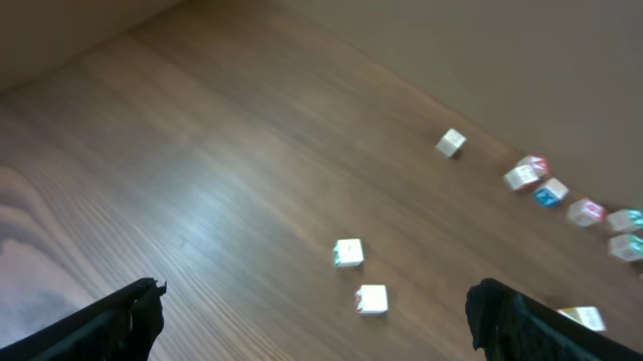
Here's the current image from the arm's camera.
Q1. To bring the lettered cube at pixel [586, 214] to the pale cube at pixel [372, 300], should the robot move it toward the left or the right side of the image?
A1. left

Q2. Is the pale cube at pixel [372, 300] less broad than 8 cm? Return a boolean.
A2. true

Q3. Which way in the image, up or down, should the robot move the pale cube at pixel [372, 300] to put it at the lettered cube at pixel [586, 214]?
A3. up

